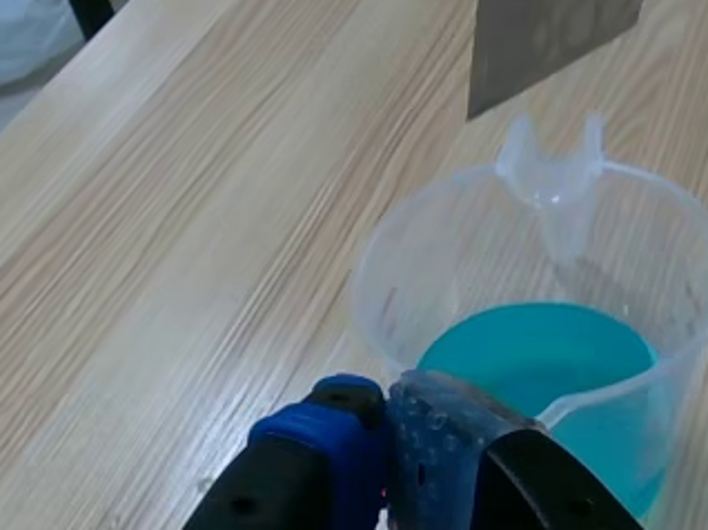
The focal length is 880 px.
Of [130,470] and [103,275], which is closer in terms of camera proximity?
[130,470]

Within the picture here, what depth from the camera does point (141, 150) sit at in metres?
0.444

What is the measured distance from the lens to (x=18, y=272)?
1.297 ft

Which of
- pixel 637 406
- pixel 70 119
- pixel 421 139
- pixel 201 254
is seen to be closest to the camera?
pixel 637 406

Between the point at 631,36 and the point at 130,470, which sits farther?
the point at 631,36

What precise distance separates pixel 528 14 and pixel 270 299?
21.8 centimetres

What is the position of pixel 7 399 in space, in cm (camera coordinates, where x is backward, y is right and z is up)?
(-34.1, -13.9, -5.4)

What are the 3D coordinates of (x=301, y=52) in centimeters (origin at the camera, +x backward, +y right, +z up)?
(-48.0, -2.8, 11.1)

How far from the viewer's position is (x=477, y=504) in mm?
100

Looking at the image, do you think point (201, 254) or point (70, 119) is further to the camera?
point (70, 119)

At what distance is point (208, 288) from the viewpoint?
367mm

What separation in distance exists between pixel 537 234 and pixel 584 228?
1.4cm

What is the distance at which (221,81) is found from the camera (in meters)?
0.475

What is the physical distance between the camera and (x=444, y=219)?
0.260 m

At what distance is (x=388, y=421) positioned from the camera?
12.1cm

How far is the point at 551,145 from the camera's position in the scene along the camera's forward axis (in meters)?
0.393

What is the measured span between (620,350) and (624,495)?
4.8 cm

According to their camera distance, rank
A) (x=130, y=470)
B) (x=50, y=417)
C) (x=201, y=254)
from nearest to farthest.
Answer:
(x=130, y=470) → (x=50, y=417) → (x=201, y=254)

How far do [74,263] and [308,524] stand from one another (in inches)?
12.68

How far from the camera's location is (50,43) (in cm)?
194.2

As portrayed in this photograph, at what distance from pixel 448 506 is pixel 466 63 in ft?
1.200

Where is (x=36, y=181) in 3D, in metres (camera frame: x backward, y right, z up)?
(-0.442, -0.160, 0.042)

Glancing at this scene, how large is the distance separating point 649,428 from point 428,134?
22.2cm
